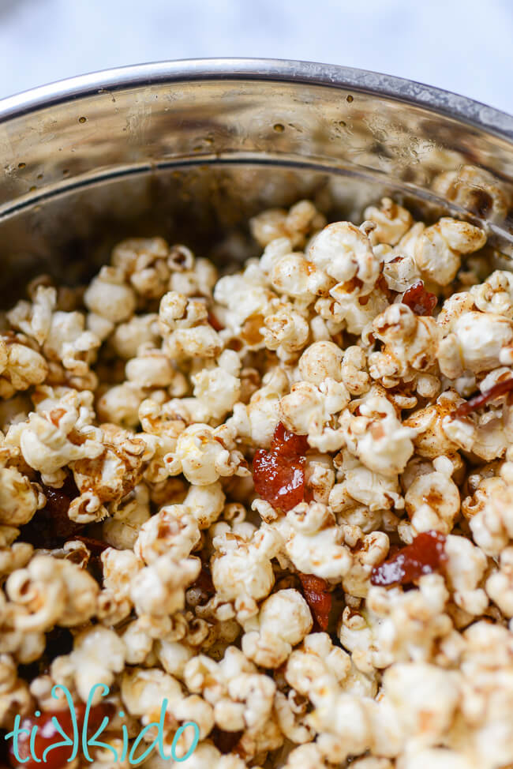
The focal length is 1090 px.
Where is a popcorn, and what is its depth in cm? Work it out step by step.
Pixel: (56, 439)
Edge pixels: (20, 452), (96, 427)
Apparent span = √((96 - 20)² + (452 - 427)²) = 80 px
Actual span ≈ 2.7 cm
Distance = focal length · actual span / apparent span = 1090 · 2.7 / 80 = 36.8 cm
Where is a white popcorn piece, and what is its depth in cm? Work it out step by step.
Pixel: (377, 434)
Edge pixels: (358, 399), (398, 472)
Apparent span = √((398 - 358)² + (472 - 399)²) = 83 px
Actual span ≈ 2.7 cm
Distance = focal length · actual span / apparent span = 1090 · 2.7 / 83 = 35.5 cm
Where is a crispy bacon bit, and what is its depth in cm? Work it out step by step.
Pixel: (281, 470)
Edge pixels: (277, 509), (282, 425)
Apparent span = √((282 - 277)² + (509 - 425)²) = 84 px
Actual span ≈ 2.9 cm
Distance = focal length · actual span / apparent span = 1090 · 2.9 / 84 = 37.6 cm
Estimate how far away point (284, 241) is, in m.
0.427
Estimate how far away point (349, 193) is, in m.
0.429
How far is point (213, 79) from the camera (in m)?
0.392
